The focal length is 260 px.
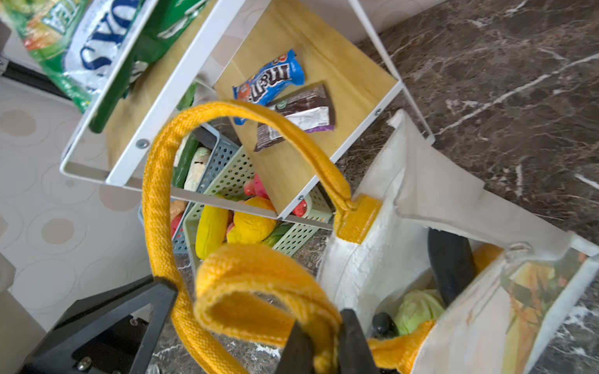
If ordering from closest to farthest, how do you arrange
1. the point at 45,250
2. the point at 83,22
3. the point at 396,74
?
the point at 83,22, the point at 396,74, the point at 45,250

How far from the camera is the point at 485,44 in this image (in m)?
0.35

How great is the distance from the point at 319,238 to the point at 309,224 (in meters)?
0.07

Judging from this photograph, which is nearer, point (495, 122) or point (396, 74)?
point (396, 74)

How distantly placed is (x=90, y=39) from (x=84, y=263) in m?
0.77

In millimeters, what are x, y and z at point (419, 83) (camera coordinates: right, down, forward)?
(201, -160, 406)

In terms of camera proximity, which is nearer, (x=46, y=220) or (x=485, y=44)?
(x=485, y=44)

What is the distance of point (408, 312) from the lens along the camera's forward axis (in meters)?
0.32

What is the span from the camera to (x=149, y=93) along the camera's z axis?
7.20 inches

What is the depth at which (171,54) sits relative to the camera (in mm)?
175

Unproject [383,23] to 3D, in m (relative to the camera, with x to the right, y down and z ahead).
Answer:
(0.161, -0.291, 0.470)

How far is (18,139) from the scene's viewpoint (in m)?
0.68

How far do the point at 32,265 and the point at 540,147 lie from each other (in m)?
1.00

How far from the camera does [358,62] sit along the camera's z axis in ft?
0.96

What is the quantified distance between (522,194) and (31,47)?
46.2cm

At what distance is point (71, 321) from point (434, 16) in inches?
22.35

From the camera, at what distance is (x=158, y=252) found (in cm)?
19.3

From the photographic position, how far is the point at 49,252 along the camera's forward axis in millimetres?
697

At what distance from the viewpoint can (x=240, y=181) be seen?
0.59 metres

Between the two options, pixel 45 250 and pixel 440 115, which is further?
pixel 45 250

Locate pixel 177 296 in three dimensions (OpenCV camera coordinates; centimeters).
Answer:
(-8.7, 7.4, 20.4)

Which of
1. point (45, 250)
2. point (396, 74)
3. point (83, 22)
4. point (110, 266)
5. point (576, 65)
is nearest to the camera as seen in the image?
point (83, 22)

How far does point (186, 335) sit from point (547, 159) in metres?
0.42
